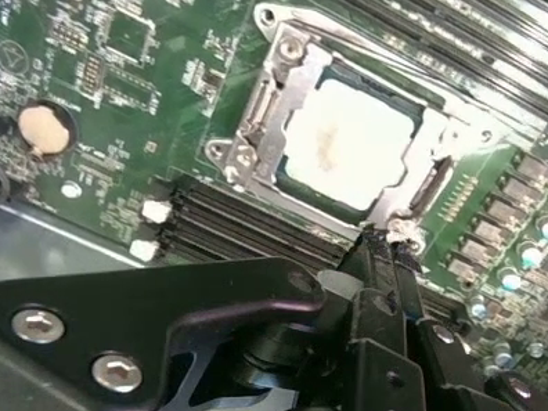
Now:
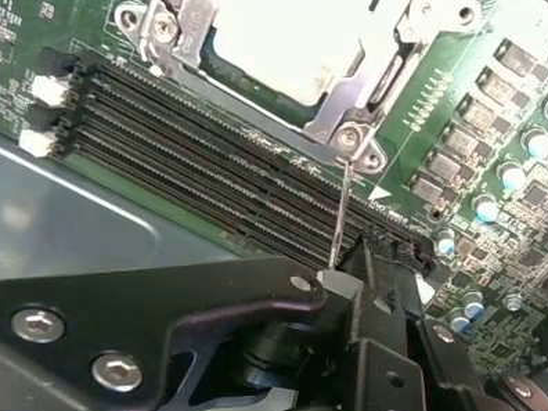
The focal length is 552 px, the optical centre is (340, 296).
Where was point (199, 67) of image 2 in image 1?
[274, 184]
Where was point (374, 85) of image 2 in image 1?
[415, 191]
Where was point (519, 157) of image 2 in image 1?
[535, 237]
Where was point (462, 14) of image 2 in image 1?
[483, 134]
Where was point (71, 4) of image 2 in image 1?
[170, 142]
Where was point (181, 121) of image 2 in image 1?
[257, 223]
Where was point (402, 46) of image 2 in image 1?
[436, 162]
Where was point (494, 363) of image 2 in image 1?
hidden
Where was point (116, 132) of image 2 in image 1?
[204, 234]
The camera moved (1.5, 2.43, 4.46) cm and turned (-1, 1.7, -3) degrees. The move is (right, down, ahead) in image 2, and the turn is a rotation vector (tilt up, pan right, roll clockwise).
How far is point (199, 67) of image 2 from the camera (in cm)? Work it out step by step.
In image 1: (274, 184)
Lens distortion: small
Corrected for the turn = (274, 184) rotated by (1, -1.7, 3) degrees = (263, 170)
Parallax in y = 170 - 67 = 103 px
Pixels from centre = 170 - 296 = -126 px
Depth = (focal length * move down - pixels from centre * move ahead) / parallax = (552 * 2.43 - (-126) * 4.46) / 103 = (1341.36 - (-561.96)) / 103 = 1903.32 / 103 = 18.5 cm
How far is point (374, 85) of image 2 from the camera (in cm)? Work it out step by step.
In image 1: (415, 191)
Lens distortion: small
Corrected for the turn = (415, 191) rotated by (1, -1.7, 3) degrees = (404, 185)
Parallax in y = 185 - 85 = 100 px
Pixels from centre = 185 - 296 = -111 px
Depth = (focal length * move down - pixels from centre * move ahead) / parallax = (552 * 2.43 - (-111) * 4.46) / 100 = (1341.36 - (-495.06)) / 100 = 1836.42 / 100 = 18.4 cm
